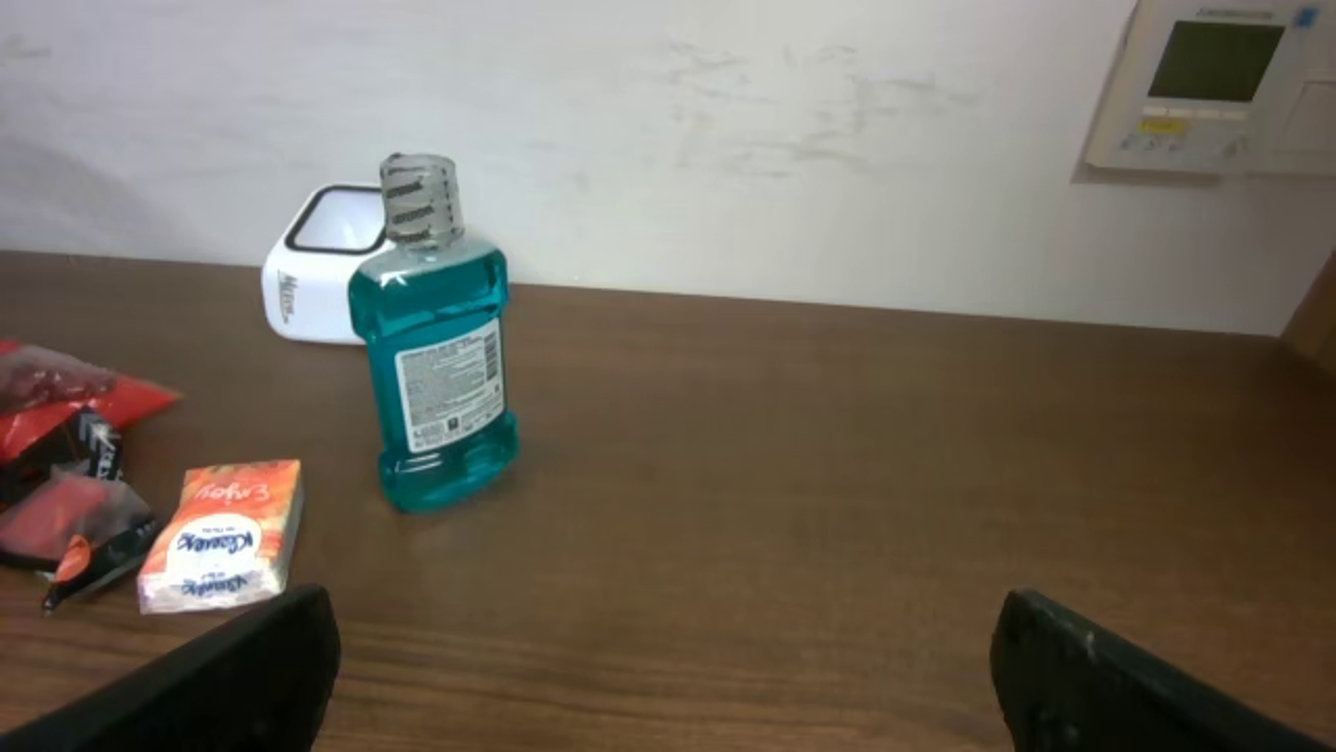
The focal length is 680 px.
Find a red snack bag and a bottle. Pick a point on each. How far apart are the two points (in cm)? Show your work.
Red snack bag: at (53, 383), depth ≈ 37.0 cm
Bottle: at (428, 291), depth ≈ 30.5 cm
Gap in the image plane ≈ 23.5 cm
Depth gap = 37.0 - 30.5 = 6.5 cm
Straight-line distance = √(gap in the image plane² + depth gap²) = √(23.5² + 6.5²) = 24.4 cm
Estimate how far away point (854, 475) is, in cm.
40.5
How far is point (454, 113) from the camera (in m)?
0.569
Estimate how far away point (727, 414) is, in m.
0.458
